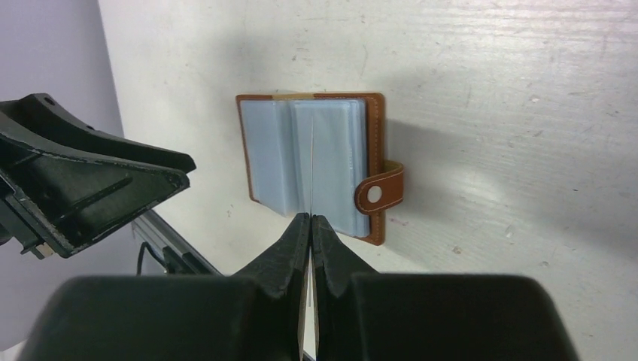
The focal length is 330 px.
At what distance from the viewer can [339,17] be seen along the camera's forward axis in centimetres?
20.7

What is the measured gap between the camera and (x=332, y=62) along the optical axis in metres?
0.22

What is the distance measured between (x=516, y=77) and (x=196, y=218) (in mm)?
422

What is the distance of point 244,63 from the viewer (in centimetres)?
29.0

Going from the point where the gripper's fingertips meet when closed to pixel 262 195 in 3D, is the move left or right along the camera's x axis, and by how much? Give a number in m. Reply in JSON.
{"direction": "left", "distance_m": 0.047}

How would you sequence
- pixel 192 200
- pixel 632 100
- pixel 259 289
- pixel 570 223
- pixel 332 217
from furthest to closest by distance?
pixel 192 200
pixel 332 217
pixel 570 223
pixel 632 100
pixel 259 289

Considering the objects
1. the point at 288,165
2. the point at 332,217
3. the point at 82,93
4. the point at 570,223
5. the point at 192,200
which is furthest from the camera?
the point at 82,93

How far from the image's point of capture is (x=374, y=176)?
21.2cm

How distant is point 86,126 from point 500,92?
0.928ft

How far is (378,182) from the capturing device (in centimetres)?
19.2

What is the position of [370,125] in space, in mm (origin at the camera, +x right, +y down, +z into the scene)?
(34, -34, 206)

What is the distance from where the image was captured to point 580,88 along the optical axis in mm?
133

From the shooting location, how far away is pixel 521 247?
16.5 centimetres

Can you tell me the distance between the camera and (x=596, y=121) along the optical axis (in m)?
0.13

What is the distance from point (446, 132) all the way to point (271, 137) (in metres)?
0.14

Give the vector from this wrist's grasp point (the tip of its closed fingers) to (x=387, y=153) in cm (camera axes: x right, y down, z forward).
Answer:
(4.8, -3.5, 5.9)

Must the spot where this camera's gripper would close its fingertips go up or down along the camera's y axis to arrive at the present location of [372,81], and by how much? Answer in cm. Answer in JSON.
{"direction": "up", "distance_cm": 8.0}

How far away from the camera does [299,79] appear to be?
0.811ft

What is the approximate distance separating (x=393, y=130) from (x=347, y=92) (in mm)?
42

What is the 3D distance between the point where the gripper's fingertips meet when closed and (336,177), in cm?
8.5

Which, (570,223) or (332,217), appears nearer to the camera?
(570,223)

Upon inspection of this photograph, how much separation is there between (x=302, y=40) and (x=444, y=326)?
0.23 metres

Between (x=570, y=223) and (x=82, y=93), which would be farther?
(x=82, y=93)

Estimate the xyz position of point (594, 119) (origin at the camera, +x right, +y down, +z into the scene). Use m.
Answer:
(0.114, -0.025, 0.132)

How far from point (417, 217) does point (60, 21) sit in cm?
65.6

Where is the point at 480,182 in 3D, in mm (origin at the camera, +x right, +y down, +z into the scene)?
(87, 1, 172)

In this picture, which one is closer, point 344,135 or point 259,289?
point 259,289
